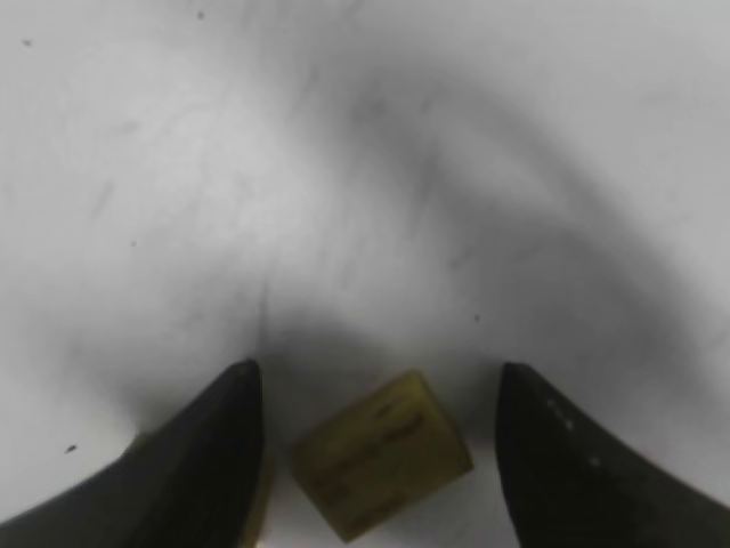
<question>how far away is the small yellowish eraser from the camera in this shot</question>
<answer>~12 cm</answer>
